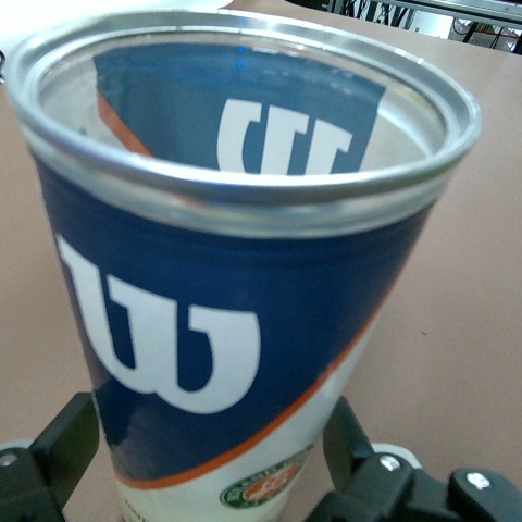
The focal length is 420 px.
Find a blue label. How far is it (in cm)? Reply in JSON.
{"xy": [224, 108], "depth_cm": 13.9}
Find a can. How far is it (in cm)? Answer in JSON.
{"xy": [197, 214], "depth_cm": 7.2}
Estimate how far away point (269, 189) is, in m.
0.065
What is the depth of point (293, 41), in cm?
12.3
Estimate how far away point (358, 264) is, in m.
0.086
